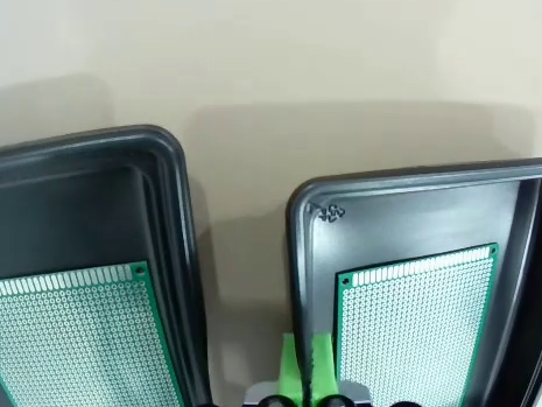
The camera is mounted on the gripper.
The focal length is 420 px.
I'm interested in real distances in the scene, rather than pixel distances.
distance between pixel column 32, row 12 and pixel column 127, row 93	43 millimeters.
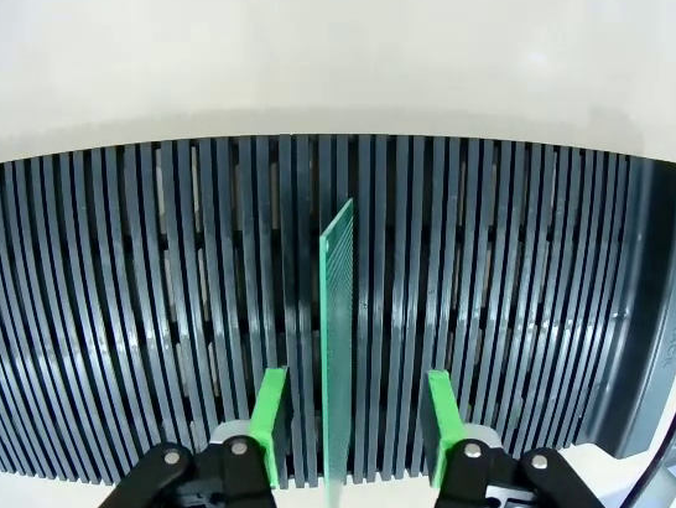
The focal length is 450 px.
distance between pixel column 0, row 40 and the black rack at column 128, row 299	152 millimeters.
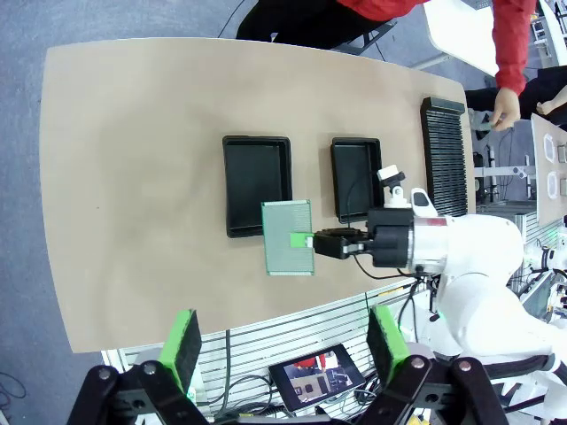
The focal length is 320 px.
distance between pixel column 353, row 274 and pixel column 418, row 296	435 millimeters.
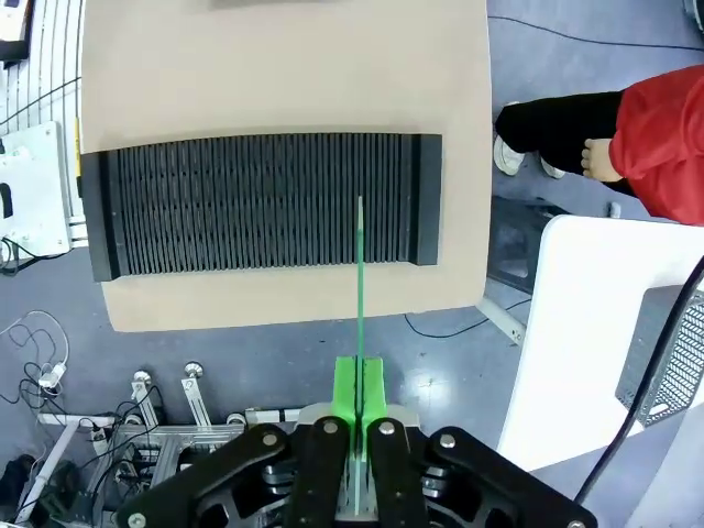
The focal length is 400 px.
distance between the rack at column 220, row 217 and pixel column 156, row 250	103 millimeters.
